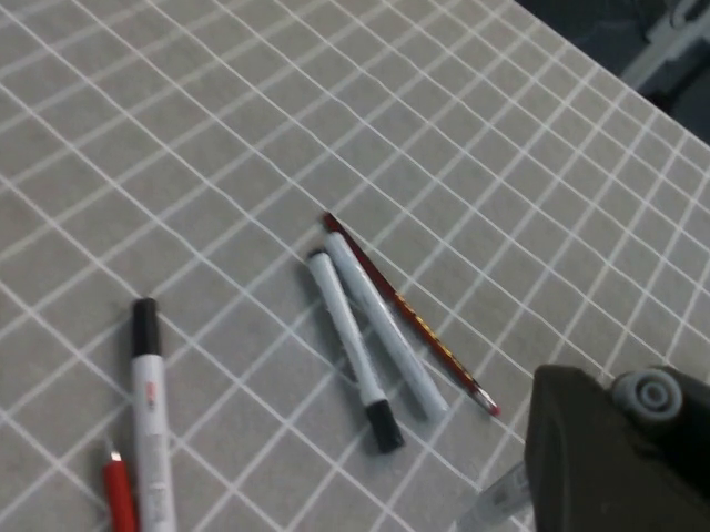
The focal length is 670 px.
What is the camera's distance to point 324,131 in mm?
520

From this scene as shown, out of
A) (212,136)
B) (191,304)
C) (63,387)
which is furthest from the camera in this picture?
(212,136)

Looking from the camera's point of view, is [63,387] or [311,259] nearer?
[63,387]

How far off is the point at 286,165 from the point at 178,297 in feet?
0.45

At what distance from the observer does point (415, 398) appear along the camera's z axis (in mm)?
430

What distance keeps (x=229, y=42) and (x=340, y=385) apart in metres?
0.29

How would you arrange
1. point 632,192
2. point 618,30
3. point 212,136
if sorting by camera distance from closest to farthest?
point 212,136, point 632,192, point 618,30

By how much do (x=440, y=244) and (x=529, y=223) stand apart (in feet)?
0.29

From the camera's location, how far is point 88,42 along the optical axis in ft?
1.61

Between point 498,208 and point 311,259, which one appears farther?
point 498,208

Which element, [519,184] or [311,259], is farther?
[519,184]

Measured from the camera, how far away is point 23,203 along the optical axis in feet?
1.35

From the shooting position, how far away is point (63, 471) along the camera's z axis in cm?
34.6

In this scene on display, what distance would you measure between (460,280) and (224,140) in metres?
0.20

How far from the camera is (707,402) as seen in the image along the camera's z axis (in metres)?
0.10

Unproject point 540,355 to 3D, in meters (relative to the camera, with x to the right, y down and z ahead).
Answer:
(0.137, 0.057, 0.480)

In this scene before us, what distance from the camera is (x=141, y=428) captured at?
356 millimetres

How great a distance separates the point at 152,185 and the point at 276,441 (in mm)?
188

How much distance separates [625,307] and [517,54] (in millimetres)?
268

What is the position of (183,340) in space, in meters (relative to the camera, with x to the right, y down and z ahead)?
(-0.098, 0.039, 0.400)

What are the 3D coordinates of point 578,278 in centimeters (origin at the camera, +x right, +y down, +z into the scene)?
(18.0, 0.3, 52.8)

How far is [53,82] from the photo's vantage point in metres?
0.46

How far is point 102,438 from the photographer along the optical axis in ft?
1.18
